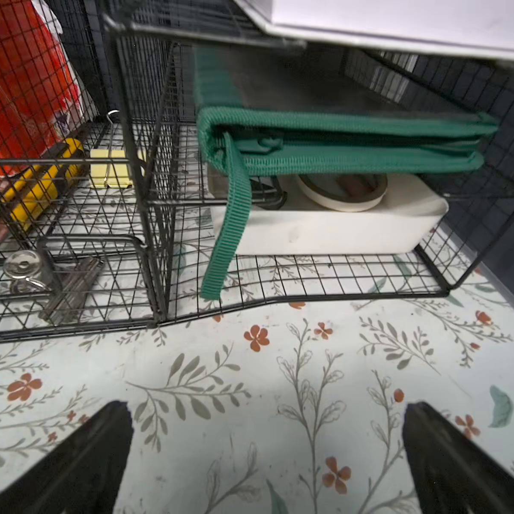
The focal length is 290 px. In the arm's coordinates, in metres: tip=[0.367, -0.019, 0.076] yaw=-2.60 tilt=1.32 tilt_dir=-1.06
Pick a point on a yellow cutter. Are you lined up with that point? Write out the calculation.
Yellow cutter: at (33, 187)
Spot straight below the gripper: (258, 481)
Offset right in the image ≈ -0.195 m
Offset up in the image ≈ 0.170 m
Image right, in the arm's axes = (cos(yaw), sin(yaw)) = (cos(-2.60), sin(-2.60)) = (-0.857, -0.516)
Image up, in the arm's axes = (-sin(yaw), cos(yaw)) = (0.516, -0.857)
Move = offset right * image right + offset up * image up = -0.195 * (-0.857, -0.516) + 0.170 * (0.516, -0.857) = (0.255, -0.045) m
New position = tip + move = (0.367, -0.019) + (0.255, -0.045) = (0.622, -0.064) m
Length of the move = sqrt(0.255^2 + (-0.045)^2) = 0.259 m
Lined up (within 0.02 m)? 0.259 >= 0.02, so no
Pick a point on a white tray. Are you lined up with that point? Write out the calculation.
White tray: at (330, 227)
Spot straight below the gripper: (258, 481)
Offset right in the image ≈ 0.042 m
Offset up in the image ≈ 0.130 m
Image right, in the arm's axes = (cos(yaw), sin(yaw)) = (cos(-2.60), sin(-2.60)) = (-0.857, -0.516)
Image up, in the arm's axes = (-sin(yaw), cos(yaw)) = (0.516, -0.857)
Move = offset right * image right + offset up * image up = 0.042 * (-0.857, -0.516) + 0.130 * (0.516, -0.857) = (0.031, -0.133) m
New position = tip + move = (0.367, -0.019) + (0.031, -0.133) = (0.398, -0.152) m
Length of the move = sqrt(0.031^2 + (-0.133)^2) = 0.137 m
Lined up (within 0.02 m)? 0.137 >= 0.02, so no
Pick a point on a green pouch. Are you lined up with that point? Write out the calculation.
Green pouch: at (340, 138)
Spot straight below the gripper: (258, 481)
Offset right in the image ≈ 0.030 m
Offset up in the image ≈ 0.120 m
Image right, in the arm's axes = (cos(yaw), sin(yaw)) = (cos(-2.60), sin(-2.60)) = (-0.857, -0.516)
Image up, in the arm's axes = (-sin(yaw), cos(yaw)) = (0.516, -0.857)
Move = offset right * image right + offset up * image up = 0.030 * (-0.857, -0.516) + 0.120 * (0.516, -0.857) = (0.036, -0.118) m
New position = tip + move = (0.367, -0.019) + (0.036, -0.118) = (0.403, -0.137) m
Length of the move = sqrt(0.036^2 + (-0.118)^2) = 0.123 m
Lined up (within 0.02 m)? 0.123 >= 0.02, so no
